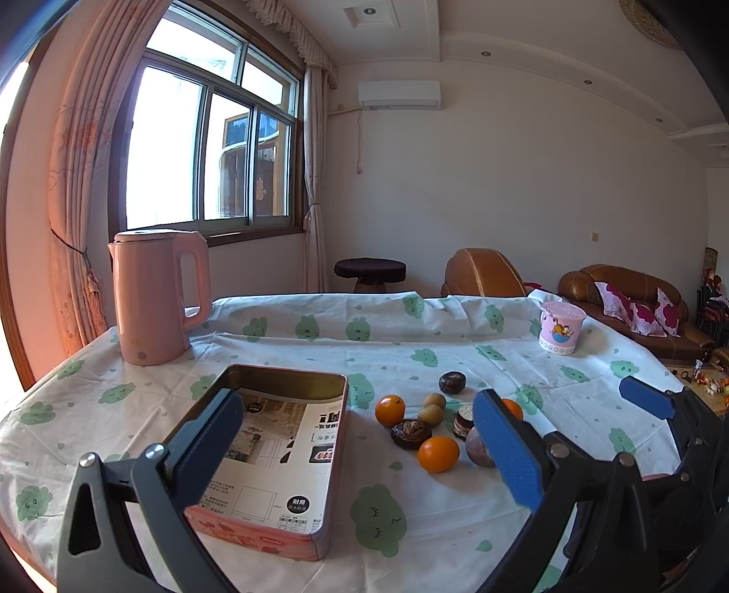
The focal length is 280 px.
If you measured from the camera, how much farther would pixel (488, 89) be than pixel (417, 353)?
About 4.5 feet.
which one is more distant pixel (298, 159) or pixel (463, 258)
Pixel (298, 159), it's more distant.
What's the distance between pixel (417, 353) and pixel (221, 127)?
Around 5.9 feet, point to point.
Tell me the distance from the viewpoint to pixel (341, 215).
8.5 feet, roughly.
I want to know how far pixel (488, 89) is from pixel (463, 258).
Approximately 6.4 feet.
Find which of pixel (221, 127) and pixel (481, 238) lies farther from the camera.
That's pixel (481, 238).
